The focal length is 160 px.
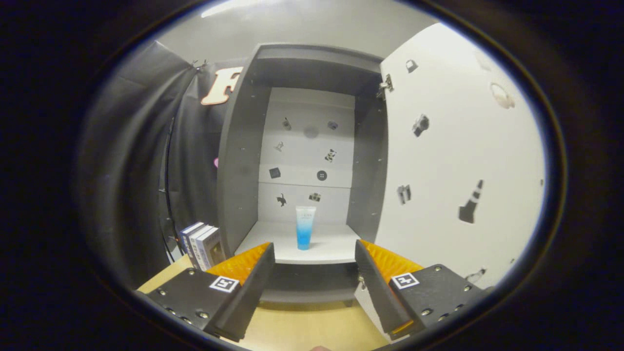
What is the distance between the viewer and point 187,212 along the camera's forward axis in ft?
2.11

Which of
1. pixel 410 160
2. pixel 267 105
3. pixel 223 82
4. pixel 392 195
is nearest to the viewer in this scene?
pixel 410 160

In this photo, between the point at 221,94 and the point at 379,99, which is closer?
the point at 379,99

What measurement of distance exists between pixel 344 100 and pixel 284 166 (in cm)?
41.8

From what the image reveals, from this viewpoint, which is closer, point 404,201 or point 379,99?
point 404,201

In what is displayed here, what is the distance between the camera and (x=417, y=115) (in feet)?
0.73

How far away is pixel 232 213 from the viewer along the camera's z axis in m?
0.31

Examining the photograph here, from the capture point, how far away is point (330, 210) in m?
0.61

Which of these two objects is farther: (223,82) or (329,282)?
(223,82)

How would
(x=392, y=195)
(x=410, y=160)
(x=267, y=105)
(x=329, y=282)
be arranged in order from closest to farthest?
(x=410, y=160), (x=392, y=195), (x=329, y=282), (x=267, y=105)

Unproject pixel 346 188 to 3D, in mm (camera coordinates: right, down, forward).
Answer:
(117, 32, 617)

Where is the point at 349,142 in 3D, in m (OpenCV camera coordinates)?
(0.134, -0.181, 0.614)

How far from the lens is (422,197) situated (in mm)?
218

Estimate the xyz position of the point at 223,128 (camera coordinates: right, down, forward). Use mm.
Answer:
(-177, -117, 252)

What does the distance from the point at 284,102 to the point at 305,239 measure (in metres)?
0.58

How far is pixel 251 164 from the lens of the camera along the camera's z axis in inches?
17.82

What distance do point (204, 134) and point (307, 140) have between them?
54.9cm

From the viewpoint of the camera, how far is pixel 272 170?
22.47 inches

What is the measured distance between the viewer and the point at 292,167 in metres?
0.58

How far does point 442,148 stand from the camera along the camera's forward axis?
6.89 inches

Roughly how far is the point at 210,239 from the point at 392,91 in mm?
798

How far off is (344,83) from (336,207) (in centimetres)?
53.8

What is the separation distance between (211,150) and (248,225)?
1.663 feet
